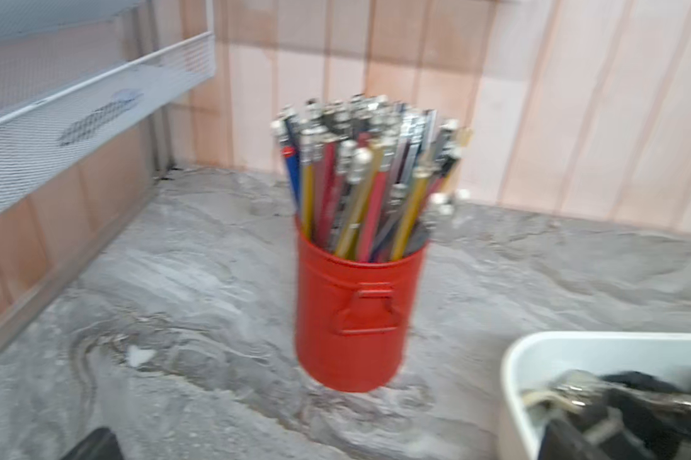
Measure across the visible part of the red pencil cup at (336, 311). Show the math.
Actual size: about 7.6 cm
Endpoints: (297, 306), (408, 321)
Apparent size = sqrt((408 - 297)^2 + (321 - 306)^2) = 112 px
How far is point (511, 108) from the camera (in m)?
0.51
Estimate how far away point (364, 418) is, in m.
0.29
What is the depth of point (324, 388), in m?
0.31
